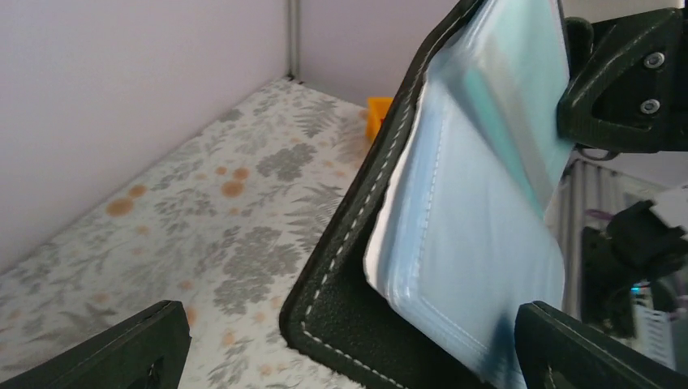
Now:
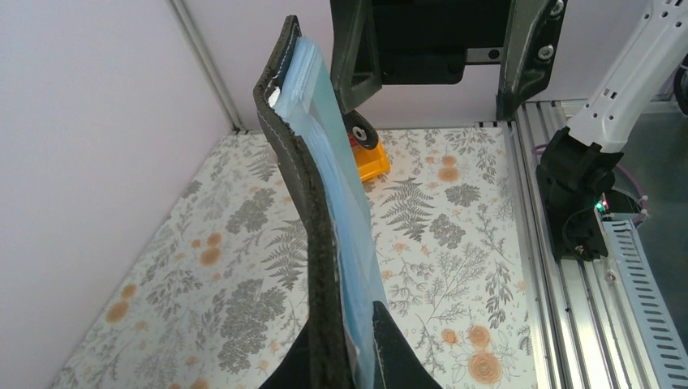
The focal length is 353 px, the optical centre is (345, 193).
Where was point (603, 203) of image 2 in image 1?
[641, 288]
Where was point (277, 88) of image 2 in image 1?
moved
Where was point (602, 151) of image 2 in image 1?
[683, 237]
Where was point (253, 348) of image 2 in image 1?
[254, 296]
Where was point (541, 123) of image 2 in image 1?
[597, 189]
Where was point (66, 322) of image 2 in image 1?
[67, 196]
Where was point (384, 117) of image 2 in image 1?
hidden
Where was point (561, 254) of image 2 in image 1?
[588, 320]
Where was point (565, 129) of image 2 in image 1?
[649, 202]
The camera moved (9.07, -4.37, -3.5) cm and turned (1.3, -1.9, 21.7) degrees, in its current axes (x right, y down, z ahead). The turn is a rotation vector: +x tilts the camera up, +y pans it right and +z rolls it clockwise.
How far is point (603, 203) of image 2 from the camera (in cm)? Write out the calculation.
Match in image 1: (641, 288)
Lens distortion: small
Without the rotation = (641, 288) rotated by (-1.3, 1.9, -21.7) degrees = (679, 177)
Parallax in x = 679 − 603 = 76 px
Pixels from centre = 679 − 345 = 334 px
Depth = (focal length × move right − pixels from centre × move ahead) ÷ parallax = (353 × 9.07 − 334 × (-3.5)) ÷ 76 = (3201.71 − (-1169)) ÷ 76 = 4370.71 ÷ 76 = 57.5 cm
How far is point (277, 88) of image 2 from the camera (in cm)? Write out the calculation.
Match in image 1: it moved, so can't triangulate
Depth by eye ≈ 9.8 cm
